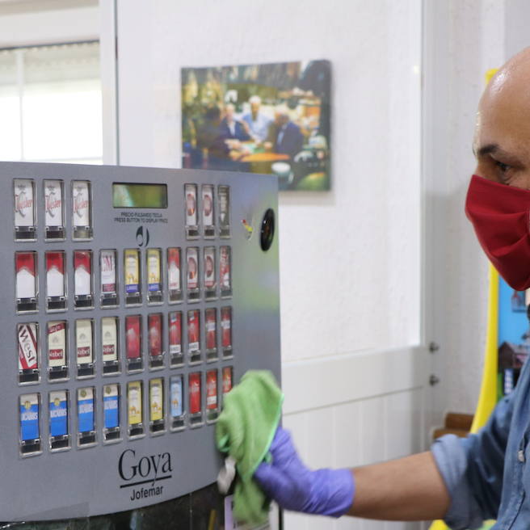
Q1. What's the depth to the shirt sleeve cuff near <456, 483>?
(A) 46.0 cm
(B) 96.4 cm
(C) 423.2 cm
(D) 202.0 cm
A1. D

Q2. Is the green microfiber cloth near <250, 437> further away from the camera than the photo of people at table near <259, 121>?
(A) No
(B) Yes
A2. A

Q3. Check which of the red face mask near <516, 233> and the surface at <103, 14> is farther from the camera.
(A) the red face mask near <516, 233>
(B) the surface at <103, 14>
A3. B

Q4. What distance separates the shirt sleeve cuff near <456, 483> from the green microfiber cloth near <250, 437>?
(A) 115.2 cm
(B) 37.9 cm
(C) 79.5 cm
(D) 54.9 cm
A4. B

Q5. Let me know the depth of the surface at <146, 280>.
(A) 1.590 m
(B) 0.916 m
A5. A

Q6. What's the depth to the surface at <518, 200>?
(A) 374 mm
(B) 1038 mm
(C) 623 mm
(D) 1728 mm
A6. D

